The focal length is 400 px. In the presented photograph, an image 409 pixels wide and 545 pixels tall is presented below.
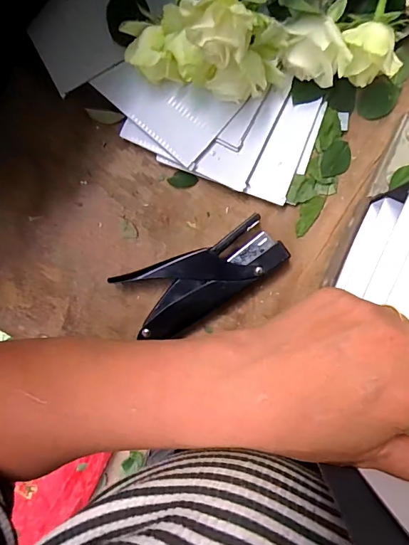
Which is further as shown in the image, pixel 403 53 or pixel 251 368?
pixel 403 53

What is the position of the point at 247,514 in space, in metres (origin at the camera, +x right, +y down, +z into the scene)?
(0.018, 0.100, 0.164)

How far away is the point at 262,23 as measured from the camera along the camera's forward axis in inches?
10.96

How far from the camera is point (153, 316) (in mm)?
348

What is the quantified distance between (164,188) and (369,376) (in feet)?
0.823

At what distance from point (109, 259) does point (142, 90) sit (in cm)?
15.1

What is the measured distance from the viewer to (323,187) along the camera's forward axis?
35.6 centimetres

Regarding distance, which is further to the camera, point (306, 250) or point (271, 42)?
point (306, 250)

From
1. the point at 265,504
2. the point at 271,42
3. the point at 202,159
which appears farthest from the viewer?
the point at 202,159

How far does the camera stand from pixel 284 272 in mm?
359

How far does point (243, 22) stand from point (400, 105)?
0.569 ft

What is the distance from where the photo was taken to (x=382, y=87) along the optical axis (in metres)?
0.349

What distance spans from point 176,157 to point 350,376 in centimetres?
24.1

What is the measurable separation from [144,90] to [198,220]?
122 mm

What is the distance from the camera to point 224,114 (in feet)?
1.120

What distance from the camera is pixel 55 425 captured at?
201 mm

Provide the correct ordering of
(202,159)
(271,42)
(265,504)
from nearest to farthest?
(265,504) → (271,42) → (202,159)

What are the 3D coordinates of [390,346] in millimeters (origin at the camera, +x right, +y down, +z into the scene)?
(80, 32, 172)

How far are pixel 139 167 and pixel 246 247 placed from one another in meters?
0.123

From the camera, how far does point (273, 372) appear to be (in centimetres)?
17.7

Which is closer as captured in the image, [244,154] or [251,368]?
[251,368]

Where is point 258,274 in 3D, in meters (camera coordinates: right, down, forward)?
(0.045, 0.002, 0.334)

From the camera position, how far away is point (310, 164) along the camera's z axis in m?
0.352
